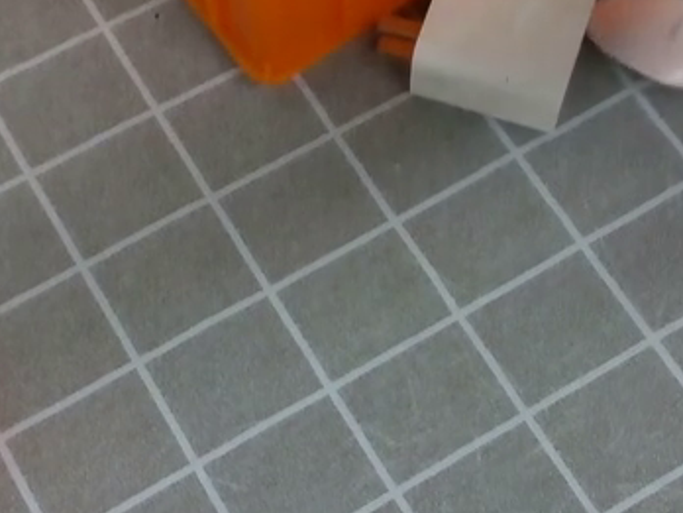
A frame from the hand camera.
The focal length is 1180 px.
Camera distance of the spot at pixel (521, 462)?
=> 0.373 meters
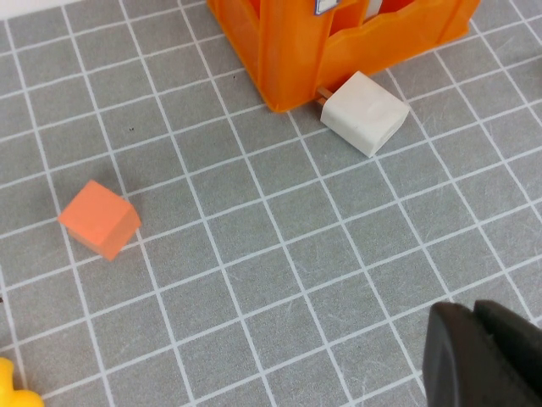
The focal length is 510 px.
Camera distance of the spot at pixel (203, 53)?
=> 0.454 meters
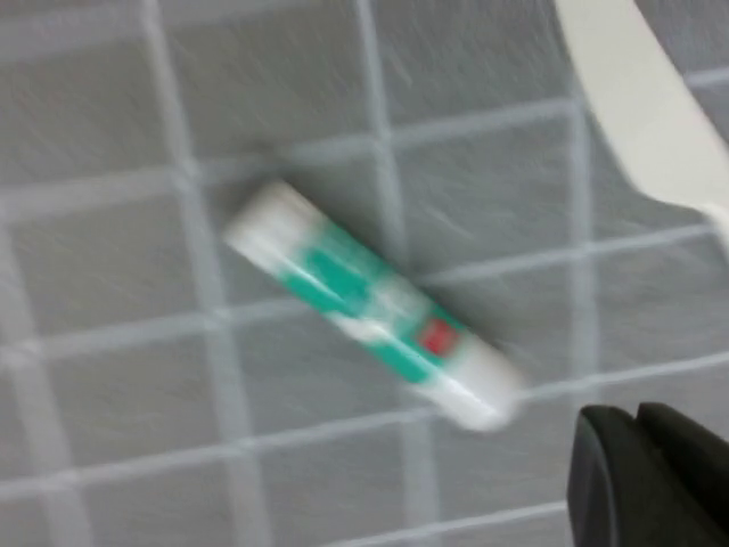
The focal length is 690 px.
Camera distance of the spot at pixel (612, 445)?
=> 0.096 meters
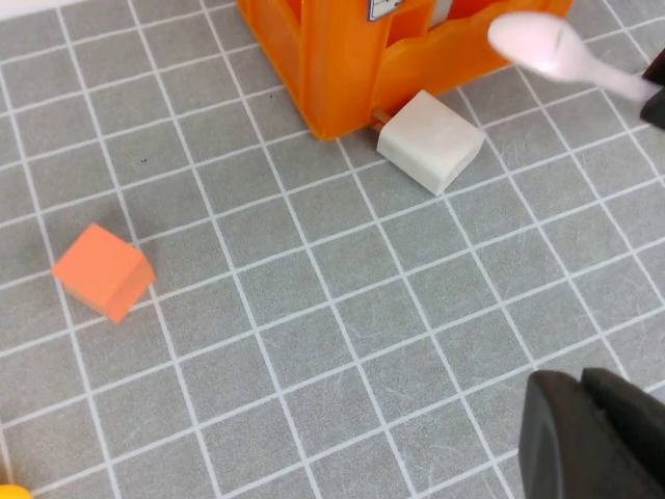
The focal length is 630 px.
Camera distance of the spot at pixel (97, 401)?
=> 0.355 meters
